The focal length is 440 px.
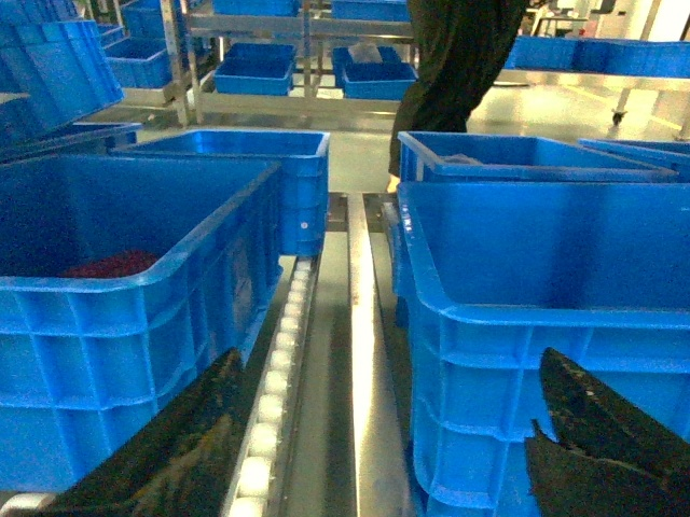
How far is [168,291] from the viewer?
0.796ft

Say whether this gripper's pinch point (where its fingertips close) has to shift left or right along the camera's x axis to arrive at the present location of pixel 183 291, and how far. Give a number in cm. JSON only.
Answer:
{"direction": "left", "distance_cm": 11.2}

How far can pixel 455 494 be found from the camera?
25.8 cm

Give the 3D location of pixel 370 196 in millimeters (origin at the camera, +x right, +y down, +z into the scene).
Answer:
(38, -182, 1107)

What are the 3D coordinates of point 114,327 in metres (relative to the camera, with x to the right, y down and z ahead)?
(-0.125, 0.031, 0.224)

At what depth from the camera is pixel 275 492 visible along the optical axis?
304 mm

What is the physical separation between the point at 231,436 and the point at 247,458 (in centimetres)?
27.3

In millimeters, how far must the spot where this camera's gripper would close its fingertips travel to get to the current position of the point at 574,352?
152

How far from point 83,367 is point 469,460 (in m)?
0.22

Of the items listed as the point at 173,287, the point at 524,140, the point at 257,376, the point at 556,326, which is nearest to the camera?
the point at 556,326

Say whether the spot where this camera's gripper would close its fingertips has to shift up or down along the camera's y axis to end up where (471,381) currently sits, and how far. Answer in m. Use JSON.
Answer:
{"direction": "down", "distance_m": 0.037}

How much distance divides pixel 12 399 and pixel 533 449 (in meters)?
0.27

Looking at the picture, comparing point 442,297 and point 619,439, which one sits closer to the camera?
point 619,439

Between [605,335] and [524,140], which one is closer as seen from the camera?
[605,335]

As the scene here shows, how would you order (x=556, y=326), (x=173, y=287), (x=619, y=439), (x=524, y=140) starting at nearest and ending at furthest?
(x=619, y=439), (x=556, y=326), (x=173, y=287), (x=524, y=140)

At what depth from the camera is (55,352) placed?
0.23 metres

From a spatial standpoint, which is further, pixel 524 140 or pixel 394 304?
pixel 524 140

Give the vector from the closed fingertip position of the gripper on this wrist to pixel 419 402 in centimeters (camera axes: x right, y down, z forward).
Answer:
(3.2, 6.2, 17.2)

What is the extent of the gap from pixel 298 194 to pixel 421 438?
463mm

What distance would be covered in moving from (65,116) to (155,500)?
3.040 ft

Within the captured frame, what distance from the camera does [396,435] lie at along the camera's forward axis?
343 millimetres

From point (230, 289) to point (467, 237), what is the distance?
0.29 meters

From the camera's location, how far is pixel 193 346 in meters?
0.28

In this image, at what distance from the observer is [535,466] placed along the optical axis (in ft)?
0.29

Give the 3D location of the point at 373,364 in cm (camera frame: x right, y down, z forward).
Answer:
(1.8, 9.5, 43.0)

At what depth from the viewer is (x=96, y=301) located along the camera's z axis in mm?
217

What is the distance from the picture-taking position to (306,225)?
684mm
